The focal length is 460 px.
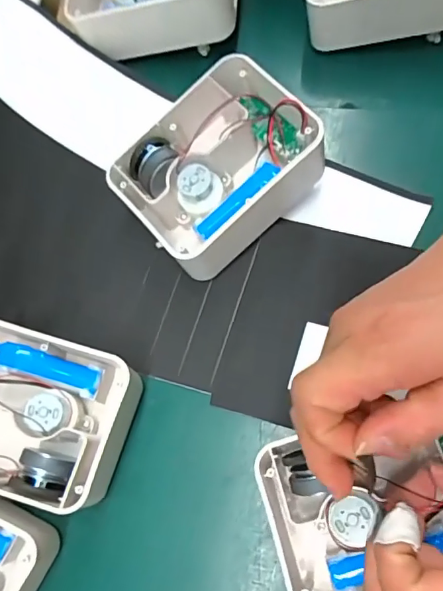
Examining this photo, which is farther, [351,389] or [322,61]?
[322,61]

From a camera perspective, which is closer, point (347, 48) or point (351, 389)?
point (351, 389)

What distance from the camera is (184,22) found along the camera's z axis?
40.3 cm

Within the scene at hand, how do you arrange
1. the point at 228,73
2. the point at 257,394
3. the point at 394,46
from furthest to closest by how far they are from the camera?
1. the point at 394,46
2. the point at 228,73
3. the point at 257,394

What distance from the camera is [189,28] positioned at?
40.6cm

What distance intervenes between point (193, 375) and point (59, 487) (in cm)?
11.0

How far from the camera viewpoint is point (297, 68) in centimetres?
43.3

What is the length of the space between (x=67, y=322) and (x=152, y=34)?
233mm

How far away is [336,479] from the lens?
215 millimetres

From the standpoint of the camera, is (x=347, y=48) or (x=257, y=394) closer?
(x=257, y=394)

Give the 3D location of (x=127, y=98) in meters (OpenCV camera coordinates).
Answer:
(-0.074, -0.151, 0.434)

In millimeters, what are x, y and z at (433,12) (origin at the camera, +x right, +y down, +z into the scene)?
(156, -194, 374)

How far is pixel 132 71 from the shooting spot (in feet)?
1.40

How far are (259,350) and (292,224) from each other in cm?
9.7

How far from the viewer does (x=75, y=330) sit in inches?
13.94

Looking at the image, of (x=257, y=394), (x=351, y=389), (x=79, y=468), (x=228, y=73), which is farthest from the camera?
(x=228, y=73)

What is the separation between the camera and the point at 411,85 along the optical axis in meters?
0.39

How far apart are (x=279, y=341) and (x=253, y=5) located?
28.9 centimetres

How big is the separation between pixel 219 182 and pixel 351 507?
0.23 m

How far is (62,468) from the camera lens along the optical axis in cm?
27.1

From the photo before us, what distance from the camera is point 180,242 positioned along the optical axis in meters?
0.36

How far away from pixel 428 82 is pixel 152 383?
1.019ft

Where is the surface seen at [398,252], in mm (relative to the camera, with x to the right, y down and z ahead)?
(128, -24, 334)
